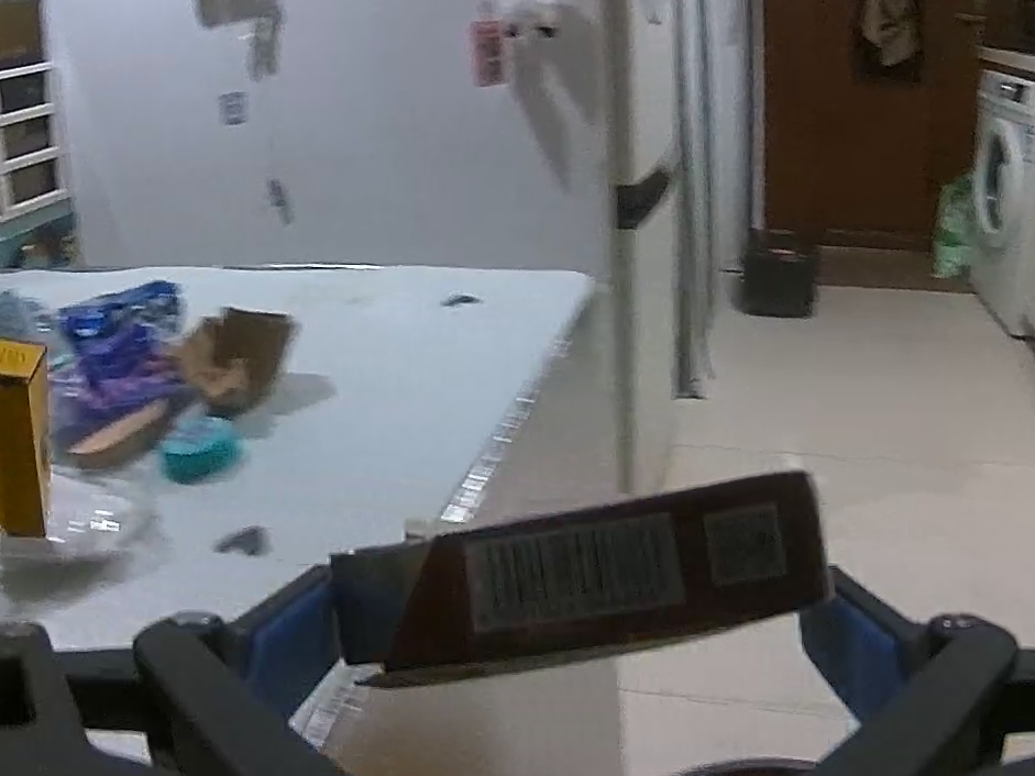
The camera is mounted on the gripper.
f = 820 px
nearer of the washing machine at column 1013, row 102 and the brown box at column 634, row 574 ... The brown box
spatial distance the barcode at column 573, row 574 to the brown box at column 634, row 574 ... 0.9 cm
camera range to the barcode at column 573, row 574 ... 11.8 cm
